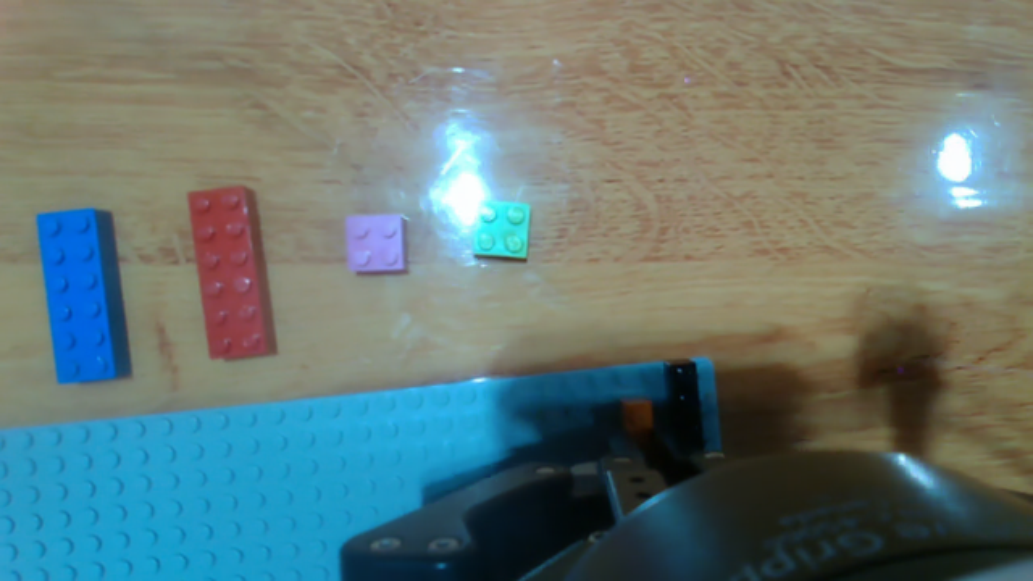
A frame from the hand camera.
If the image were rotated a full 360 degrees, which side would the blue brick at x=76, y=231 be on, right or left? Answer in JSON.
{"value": "left"}
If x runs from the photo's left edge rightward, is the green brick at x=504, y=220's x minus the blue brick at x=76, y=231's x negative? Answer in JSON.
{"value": "no"}
